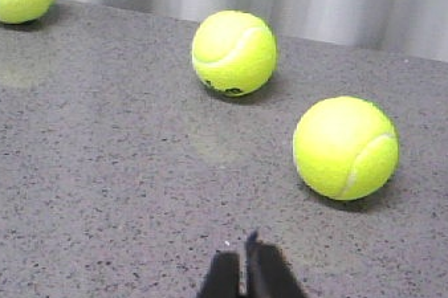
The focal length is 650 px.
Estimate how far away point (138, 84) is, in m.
0.522
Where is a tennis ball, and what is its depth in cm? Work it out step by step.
Position in the image: (343, 137)
Edges: (293, 148), (398, 148)
Size in pixels = 398 − 293 = 105 px
Actual size ≈ 6.5 cm
Depth = focal length × actual size ÷ size in pixels = 650 × 6.5 ÷ 105 = 40.2 cm
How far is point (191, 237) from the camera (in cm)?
38.1
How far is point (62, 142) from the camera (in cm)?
44.3
